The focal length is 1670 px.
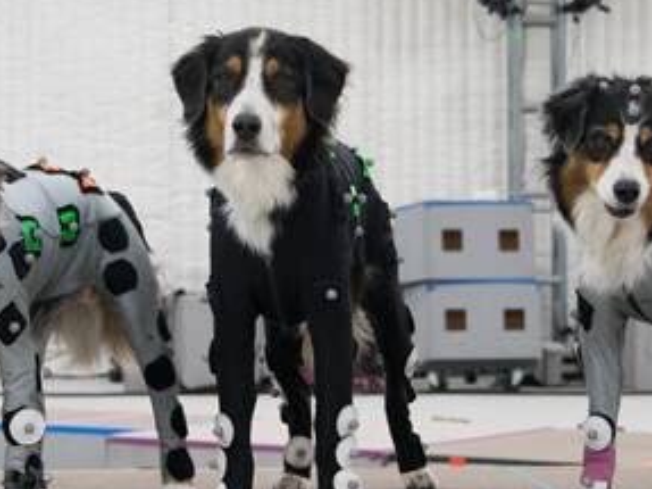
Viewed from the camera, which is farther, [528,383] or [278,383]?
[528,383]

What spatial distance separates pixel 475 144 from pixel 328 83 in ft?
30.5

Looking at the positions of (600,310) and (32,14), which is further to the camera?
(32,14)

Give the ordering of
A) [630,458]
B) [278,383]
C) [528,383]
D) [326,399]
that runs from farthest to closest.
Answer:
[528,383] > [630,458] > [278,383] > [326,399]

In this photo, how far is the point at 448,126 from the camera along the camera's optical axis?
41.7 ft

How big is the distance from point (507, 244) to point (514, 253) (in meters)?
0.08

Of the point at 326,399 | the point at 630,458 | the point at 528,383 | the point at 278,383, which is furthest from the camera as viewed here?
the point at 528,383

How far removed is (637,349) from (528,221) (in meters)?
1.13

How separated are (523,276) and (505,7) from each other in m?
2.23

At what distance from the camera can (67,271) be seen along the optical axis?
12.9 ft

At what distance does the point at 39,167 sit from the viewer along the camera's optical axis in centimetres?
410

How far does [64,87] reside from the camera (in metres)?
12.4

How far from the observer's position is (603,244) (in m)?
3.61

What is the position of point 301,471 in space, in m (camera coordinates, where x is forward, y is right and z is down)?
(4.14, -0.06, 0.56)

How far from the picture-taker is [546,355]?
11952 mm

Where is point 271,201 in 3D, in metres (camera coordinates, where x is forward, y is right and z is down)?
(3.47, -0.11, -0.09)

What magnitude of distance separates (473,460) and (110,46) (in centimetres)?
731

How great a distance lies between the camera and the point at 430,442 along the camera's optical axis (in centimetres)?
703

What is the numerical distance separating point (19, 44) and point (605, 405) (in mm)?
9354

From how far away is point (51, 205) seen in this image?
3871mm

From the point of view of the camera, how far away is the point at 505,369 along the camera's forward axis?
11.5m

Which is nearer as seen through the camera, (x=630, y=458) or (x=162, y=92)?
(x=630, y=458)

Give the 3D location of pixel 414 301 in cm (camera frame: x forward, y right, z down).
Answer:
(1138, 60, 38)
